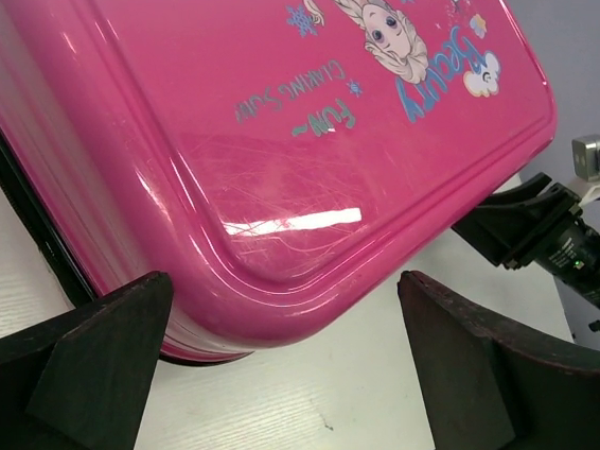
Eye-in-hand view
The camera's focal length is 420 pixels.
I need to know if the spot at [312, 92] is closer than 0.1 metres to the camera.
nope
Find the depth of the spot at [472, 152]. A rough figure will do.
0.27 metres.
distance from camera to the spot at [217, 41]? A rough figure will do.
It's roughly 0.19 metres from the lens.
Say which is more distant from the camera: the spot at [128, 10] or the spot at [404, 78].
That's the spot at [404, 78].
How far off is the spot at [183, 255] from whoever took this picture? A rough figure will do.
It's about 0.16 metres away.
